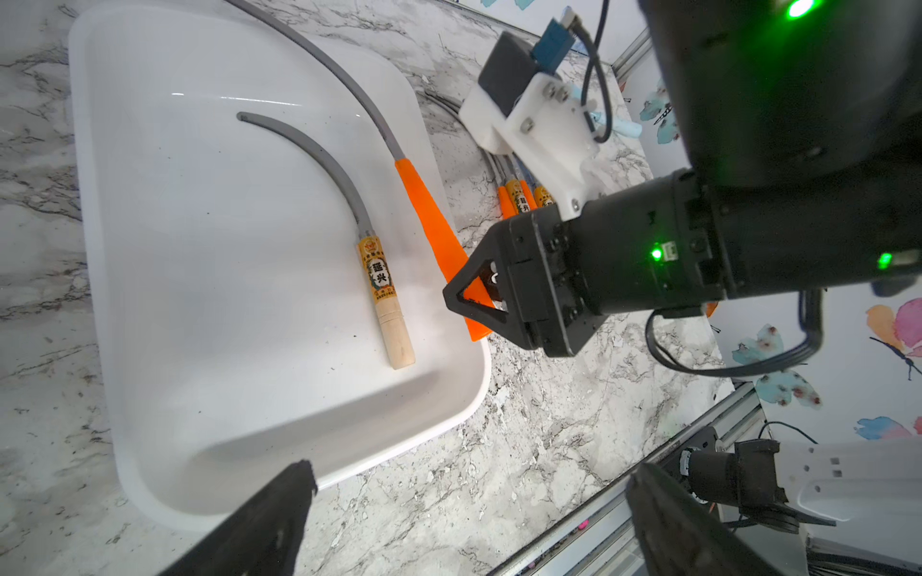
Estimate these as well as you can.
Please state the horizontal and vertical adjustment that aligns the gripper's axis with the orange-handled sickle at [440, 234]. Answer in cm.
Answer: You'd move 1.6 centimetres left and 2.0 centimetres up.
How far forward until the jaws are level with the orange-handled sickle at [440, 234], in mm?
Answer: Approximately 154 millimetres.
